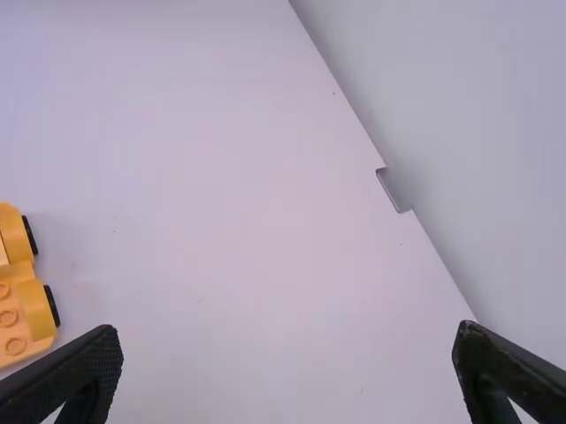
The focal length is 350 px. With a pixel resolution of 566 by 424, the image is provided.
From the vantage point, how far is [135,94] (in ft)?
1.043

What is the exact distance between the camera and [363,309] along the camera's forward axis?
1.117 feet

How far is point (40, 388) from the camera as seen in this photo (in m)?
0.066

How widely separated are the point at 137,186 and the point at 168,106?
96 mm

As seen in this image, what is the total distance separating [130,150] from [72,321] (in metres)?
0.142

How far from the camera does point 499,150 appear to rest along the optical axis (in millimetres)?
382

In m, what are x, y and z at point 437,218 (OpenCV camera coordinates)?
(0.201, 0.003, 0.455)

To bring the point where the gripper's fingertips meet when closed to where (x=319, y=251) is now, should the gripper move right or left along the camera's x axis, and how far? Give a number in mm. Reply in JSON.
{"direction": "right", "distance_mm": 35}

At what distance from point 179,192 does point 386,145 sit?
313 mm

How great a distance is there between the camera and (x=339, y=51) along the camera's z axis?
0.512 metres

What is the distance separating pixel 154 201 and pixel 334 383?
0.213m

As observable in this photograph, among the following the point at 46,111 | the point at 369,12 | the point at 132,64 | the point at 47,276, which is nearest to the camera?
the point at 47,276

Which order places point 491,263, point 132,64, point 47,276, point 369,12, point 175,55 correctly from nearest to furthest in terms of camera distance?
1. point 47,276
2. point 132,64
3. point 175,55
4. point 491,263
5. point 369,12

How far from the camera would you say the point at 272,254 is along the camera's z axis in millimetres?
315

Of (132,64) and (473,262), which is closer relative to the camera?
(132,64)

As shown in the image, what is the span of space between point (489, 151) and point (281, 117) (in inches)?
9.43

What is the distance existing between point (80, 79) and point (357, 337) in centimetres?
33.8

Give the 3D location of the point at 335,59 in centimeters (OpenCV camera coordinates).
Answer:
(7.7, -23.6, 51.9)

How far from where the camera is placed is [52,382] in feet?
0.226

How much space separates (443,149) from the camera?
0.429 m

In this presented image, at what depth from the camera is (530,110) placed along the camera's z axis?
0.352 meters

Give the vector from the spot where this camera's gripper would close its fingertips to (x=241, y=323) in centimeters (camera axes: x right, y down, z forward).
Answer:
(-3.4, 5.0, 17.8)

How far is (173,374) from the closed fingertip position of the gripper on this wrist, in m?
0.175

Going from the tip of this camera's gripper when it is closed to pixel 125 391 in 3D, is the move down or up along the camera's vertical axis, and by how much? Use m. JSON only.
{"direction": "down", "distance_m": 0.076}

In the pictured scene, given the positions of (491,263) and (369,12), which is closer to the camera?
(491,263)

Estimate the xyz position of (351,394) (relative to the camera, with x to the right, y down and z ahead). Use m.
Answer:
(0.057, 0.152, 0.294)

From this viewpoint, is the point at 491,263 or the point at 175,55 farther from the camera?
the point at 491,263
